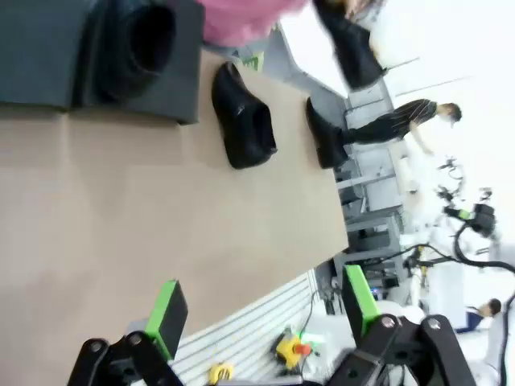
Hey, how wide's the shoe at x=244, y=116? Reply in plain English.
The breadth of the shoe at x=244, y=116 is about 4.4 inches.

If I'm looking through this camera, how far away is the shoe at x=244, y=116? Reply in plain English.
The distance from the camera to the shoe at x=244, y=116 is 23.1 inches.

